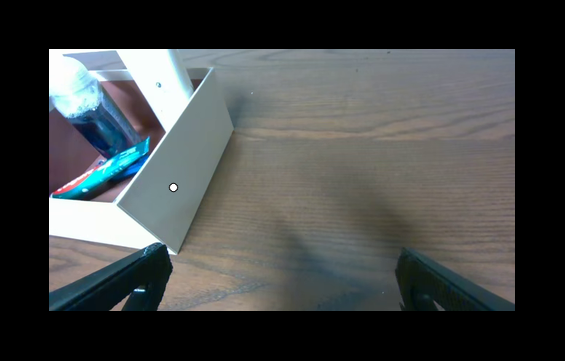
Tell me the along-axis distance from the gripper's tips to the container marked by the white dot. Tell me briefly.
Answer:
Approx. 12.2 cm.
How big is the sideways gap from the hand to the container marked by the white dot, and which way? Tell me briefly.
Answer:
9.9 cm left.
